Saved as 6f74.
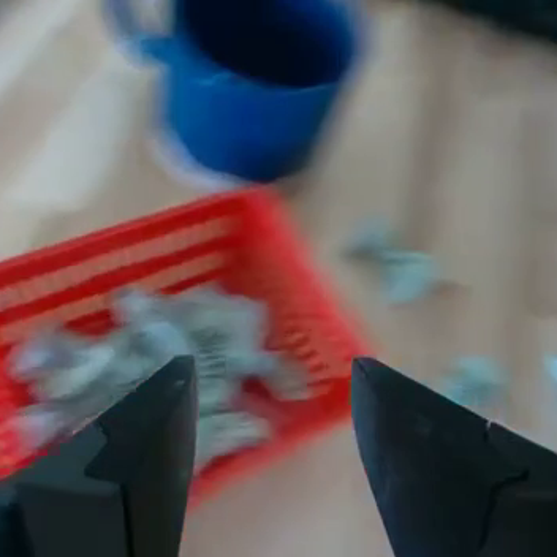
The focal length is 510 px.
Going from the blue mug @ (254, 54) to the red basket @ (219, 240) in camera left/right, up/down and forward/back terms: 20 millimetres left, 120 millimetres down and 59 millimetres back.
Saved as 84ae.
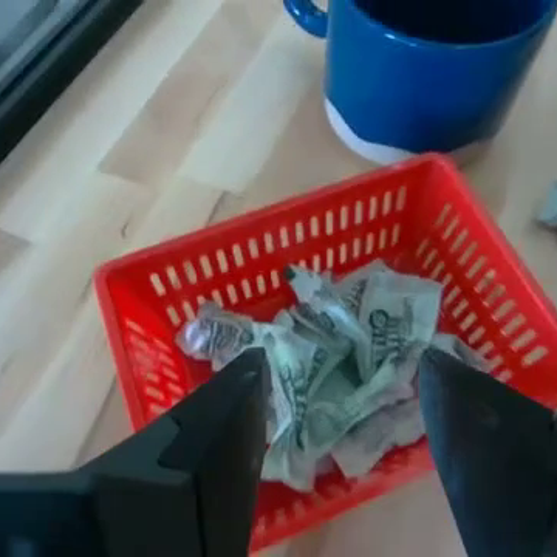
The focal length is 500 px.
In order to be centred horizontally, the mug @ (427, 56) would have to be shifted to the left.
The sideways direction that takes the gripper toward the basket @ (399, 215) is right.
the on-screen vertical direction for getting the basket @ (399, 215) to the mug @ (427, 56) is up
